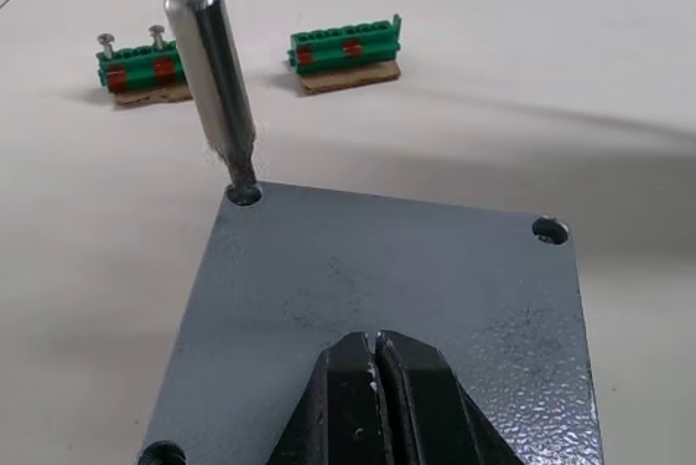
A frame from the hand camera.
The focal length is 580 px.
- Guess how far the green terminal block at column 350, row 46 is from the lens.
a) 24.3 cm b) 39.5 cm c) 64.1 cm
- a)
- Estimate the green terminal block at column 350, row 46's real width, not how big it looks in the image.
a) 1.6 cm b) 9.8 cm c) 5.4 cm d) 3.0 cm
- a)
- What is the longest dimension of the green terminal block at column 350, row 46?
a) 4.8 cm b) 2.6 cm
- a)
